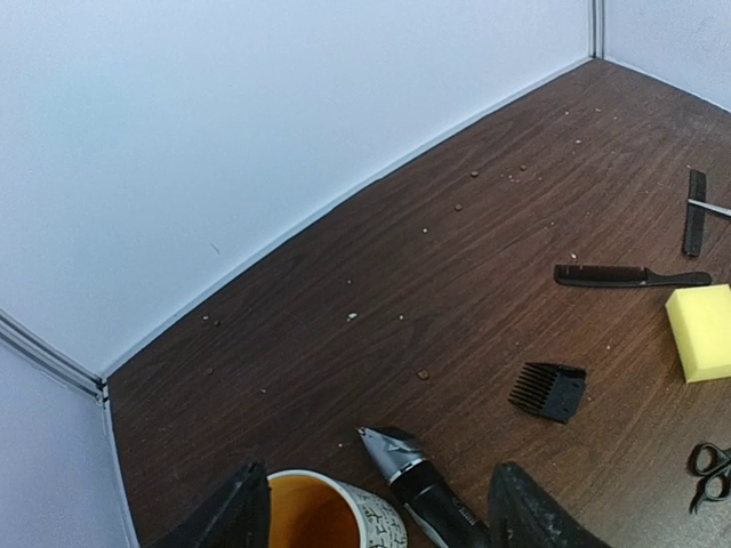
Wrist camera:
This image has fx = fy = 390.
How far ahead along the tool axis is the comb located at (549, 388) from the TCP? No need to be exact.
Close to 18 centimetres.
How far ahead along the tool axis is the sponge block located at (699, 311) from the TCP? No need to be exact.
Close to 17 centimetres.
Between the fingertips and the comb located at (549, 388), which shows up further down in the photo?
The fingertips are further down in the photo.
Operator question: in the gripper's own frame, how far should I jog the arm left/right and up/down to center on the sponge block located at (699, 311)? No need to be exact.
Shift 30 centimetres to the right and 4 centimetres down.
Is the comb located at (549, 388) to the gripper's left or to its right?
right
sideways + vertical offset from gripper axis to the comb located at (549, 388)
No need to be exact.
The in-plane displacement from the gripper axis to the comb located at (549, 388) amounts to 15 centimetres to the right and 12 centimetres down.
